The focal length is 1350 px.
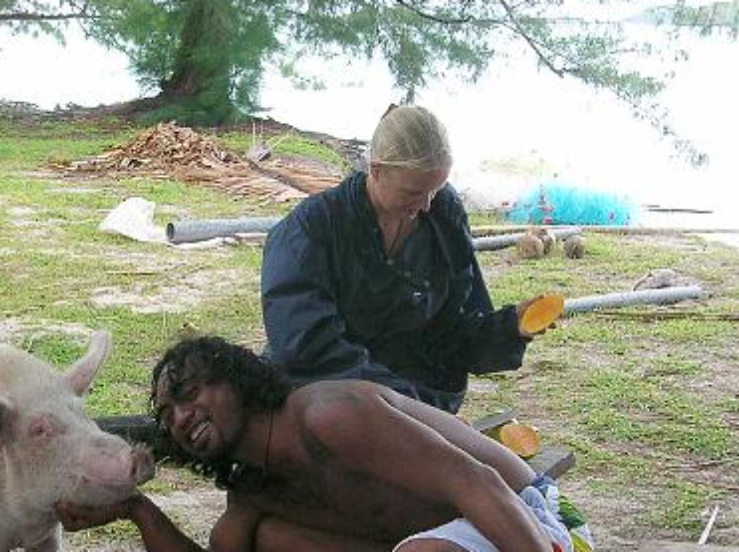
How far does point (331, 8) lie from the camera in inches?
233

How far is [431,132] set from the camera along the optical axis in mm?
3958

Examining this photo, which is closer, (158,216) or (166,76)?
(158,216)

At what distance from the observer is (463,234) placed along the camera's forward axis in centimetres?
445

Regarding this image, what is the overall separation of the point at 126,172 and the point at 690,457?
9.82 meters

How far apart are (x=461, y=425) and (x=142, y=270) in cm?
655

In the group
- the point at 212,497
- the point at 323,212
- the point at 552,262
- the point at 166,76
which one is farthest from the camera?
the point at 166,76

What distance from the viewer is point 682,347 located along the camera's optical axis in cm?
796

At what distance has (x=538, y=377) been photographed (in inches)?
283

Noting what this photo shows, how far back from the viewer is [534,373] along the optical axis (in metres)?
7.28

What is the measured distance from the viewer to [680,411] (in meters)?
6.58

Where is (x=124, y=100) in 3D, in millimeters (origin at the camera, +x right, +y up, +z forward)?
(-3743, 2675, 20607)

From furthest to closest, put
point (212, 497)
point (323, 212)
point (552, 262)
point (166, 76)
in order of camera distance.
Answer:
1. point (166, 76)
2. point (552, 262)
3. point (212, 497)
4. point (323, 212)

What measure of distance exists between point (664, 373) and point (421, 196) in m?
3.66

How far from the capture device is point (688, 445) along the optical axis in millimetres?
6027

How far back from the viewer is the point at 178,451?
3.37 metres

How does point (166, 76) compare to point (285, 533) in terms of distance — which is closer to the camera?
point (285, 533)

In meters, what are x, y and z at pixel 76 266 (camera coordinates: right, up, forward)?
(-2.12, 0.07, 9.73)

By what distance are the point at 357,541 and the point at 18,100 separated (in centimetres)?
1901

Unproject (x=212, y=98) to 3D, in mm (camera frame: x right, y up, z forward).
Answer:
(-2127, 2391, 18257)

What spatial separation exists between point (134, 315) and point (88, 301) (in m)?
0.49

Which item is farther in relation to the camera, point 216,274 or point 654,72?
point 654,72

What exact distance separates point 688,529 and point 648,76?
8.19 m
